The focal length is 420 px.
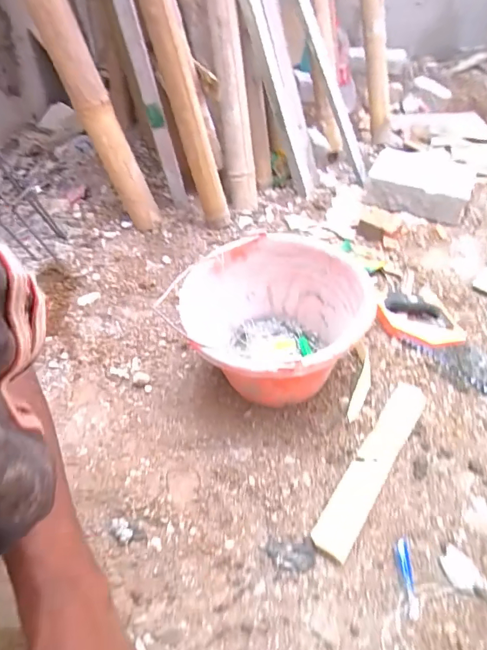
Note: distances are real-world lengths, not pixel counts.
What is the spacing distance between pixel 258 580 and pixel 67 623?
0.259m

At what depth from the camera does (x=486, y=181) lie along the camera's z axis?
1011 millimetres

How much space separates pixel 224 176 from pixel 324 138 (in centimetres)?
33.4

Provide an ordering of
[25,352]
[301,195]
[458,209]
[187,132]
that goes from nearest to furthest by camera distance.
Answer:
[25,352], [187,132], [458,209], [301,195]

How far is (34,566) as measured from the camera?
0.240 m

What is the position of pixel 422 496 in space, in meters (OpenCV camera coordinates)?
(0.210, 0.201, 0.488)

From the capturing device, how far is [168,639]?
1.333ft

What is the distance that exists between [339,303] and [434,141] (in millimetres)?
820

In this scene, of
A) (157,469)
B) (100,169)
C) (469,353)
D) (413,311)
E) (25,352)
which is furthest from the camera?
(100,169)

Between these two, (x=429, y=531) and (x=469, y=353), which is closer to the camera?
(x=429, y=531)

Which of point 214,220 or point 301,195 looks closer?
point 214,220

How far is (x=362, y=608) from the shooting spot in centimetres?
41.4

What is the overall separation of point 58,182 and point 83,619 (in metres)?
1.102

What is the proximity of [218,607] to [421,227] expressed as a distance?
2.563 ft

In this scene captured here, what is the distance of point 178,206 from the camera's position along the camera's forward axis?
99.2 centimetres

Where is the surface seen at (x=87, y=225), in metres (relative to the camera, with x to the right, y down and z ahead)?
(-0.336, -0.215, 0.904)

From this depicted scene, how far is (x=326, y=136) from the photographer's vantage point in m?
1.080

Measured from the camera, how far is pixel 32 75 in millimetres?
1371

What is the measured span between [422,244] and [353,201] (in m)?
0.194

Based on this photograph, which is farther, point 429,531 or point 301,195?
point 301,195

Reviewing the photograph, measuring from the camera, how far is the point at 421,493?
0.490 metres

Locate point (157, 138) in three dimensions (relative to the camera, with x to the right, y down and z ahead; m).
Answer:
(-0.177, -0.381, 0.861)

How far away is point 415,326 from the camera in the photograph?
67.1 cm
